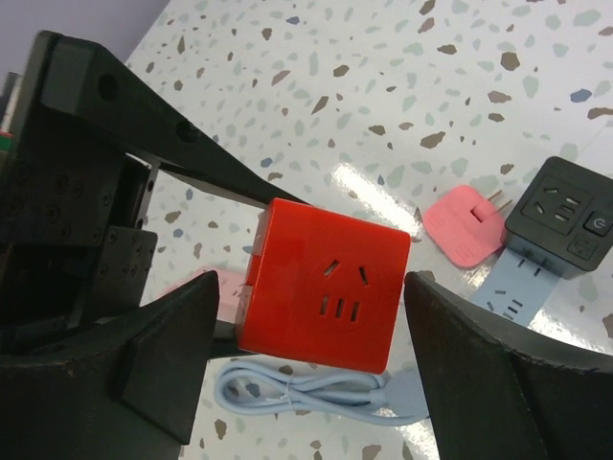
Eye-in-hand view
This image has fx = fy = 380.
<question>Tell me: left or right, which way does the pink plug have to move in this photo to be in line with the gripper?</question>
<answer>Left.</answer>
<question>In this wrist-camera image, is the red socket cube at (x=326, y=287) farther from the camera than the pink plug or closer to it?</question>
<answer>Closer.</answer>
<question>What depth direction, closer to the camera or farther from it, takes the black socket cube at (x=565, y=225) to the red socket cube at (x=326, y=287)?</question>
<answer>Closer.</answer>
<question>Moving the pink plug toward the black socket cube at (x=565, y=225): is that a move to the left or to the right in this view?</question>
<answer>Right.</answer>
